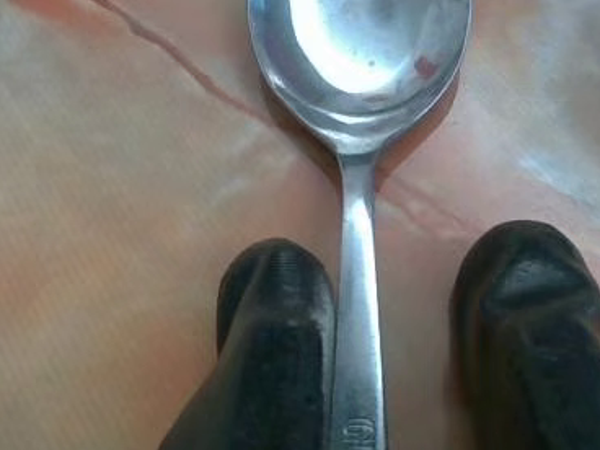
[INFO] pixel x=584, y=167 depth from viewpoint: 10.5 centimetres
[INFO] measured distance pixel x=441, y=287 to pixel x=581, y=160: 3.2 centimetres
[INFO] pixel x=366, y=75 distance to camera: 11.9 centimetres
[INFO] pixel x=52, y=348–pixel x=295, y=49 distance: 6.4 centimetres
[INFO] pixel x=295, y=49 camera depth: 11.9 centimetres
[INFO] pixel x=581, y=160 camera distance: 10.5 centimetres
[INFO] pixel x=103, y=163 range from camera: 11.0 centimetres
